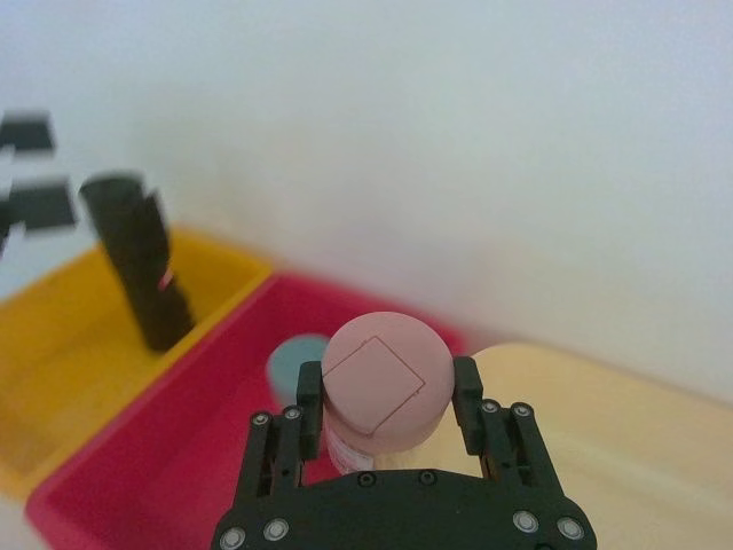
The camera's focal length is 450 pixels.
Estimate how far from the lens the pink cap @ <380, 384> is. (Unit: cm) 16.4 centimeters from the camera.
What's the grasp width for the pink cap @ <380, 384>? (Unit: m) Somewhere near 0.048 meters.
